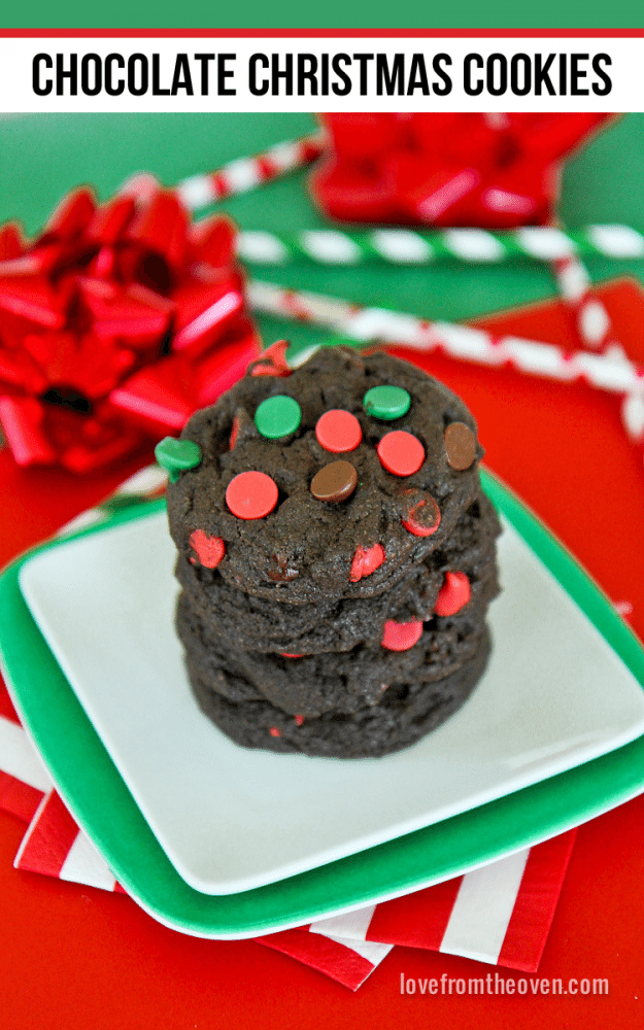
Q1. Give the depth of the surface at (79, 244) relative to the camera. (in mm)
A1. ~420 millimetres

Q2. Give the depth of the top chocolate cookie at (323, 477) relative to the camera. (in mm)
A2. ~291 millimetres

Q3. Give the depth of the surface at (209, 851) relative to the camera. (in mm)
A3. ~303 millimetres

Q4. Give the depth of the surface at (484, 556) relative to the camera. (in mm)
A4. ~314 millimetres

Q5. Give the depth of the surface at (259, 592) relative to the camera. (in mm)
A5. ~292 millimetres

